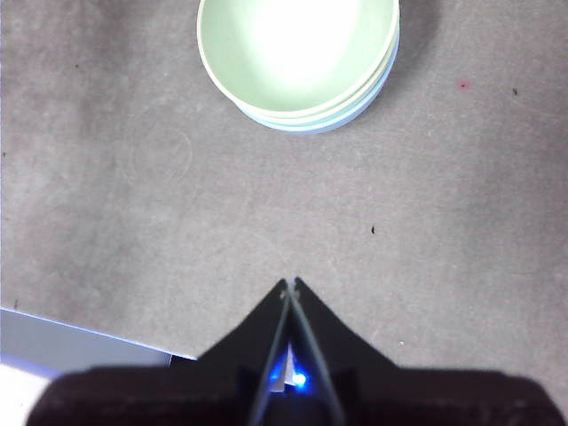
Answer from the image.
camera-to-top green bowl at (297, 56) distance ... 352 mm.
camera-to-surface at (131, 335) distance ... 357 mm.
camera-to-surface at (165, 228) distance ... 365 mm.
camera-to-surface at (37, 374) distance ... 382 mm.
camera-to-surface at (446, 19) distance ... 328 mm.
